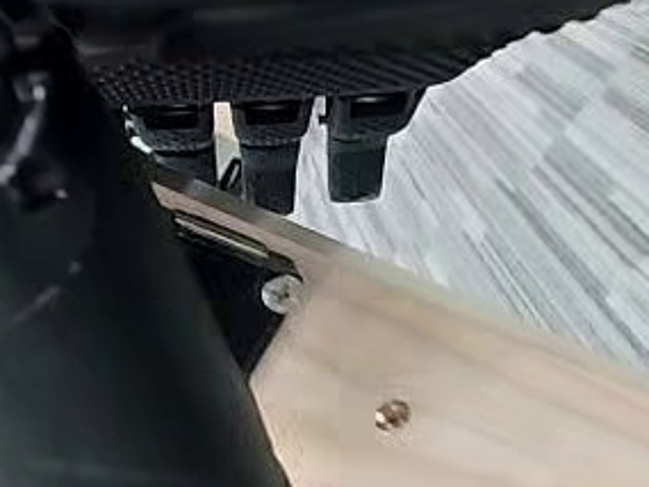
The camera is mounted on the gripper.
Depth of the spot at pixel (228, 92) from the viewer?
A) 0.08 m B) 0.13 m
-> A
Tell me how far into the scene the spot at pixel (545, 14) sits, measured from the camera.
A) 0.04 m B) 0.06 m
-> B
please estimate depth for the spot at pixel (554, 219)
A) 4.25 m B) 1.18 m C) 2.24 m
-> B
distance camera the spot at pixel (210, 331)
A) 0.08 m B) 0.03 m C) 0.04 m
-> A
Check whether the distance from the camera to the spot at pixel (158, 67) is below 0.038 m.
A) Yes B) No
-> B
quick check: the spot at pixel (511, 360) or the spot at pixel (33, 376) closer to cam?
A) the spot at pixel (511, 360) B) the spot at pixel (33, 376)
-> B
